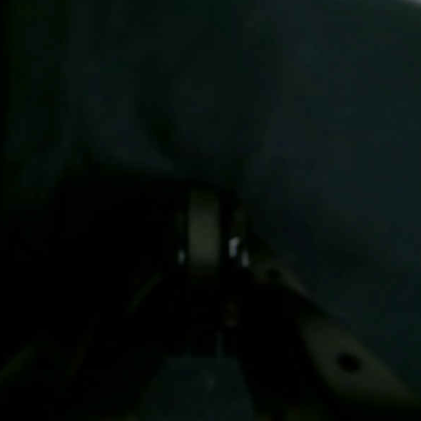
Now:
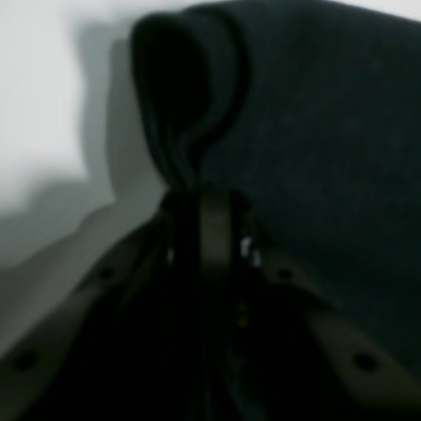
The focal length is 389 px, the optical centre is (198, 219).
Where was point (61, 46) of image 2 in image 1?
out of view
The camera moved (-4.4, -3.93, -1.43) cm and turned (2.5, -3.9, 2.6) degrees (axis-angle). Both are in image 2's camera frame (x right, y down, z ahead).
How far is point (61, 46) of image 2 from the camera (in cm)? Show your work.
Same point in image 1: out of view, so can't triangulate
Depth: about 11.0 cm
